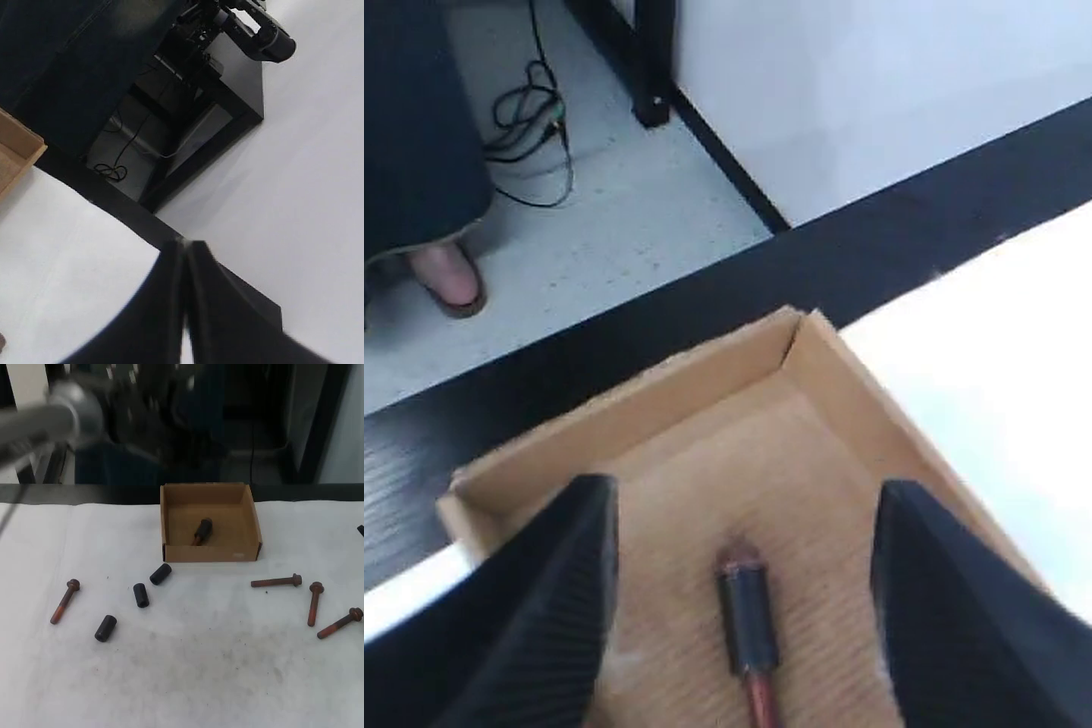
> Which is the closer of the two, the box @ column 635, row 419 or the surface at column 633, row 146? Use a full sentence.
Between the box @ column 635, row 419 and the surface at column 633, row 146, the lens is nearest to the box @ column 635, row 419.
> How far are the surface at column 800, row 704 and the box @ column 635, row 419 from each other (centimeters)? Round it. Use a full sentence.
The segment joining the surface at column 800, row 704 and the box @ column 635, row 419 has a length of 12 cm.
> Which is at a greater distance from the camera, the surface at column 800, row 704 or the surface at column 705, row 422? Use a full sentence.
As for the surface at column 800, row 704 and the surface at column 705, row 422, the farther away is the surface at column 705, row 422.
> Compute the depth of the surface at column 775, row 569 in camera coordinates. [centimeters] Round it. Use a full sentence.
The range from the camera to the surface at column 775, row 569 is 29 cm.
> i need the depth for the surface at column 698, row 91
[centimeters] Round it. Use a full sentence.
The surface at column 698, row 91 has a depth from the camera of 131 cm.
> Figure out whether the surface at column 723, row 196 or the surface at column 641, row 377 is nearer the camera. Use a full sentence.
When the surface at column 641, row 377 and the surface at column 723, row 196 are compared by distance to the camera, the closer is the surface at column 641, row 377.
